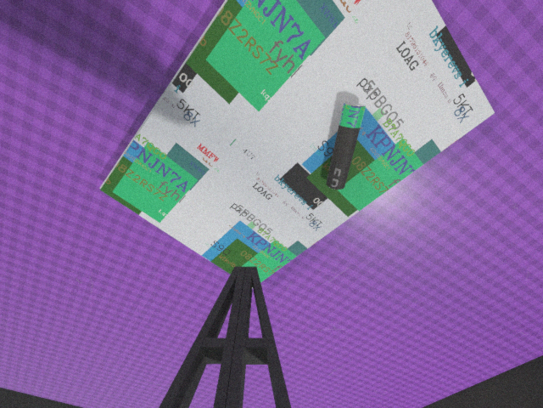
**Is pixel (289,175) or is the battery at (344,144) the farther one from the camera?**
Pixel (289,175)

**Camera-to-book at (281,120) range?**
12.8 cm

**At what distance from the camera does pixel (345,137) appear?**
12.2 cm

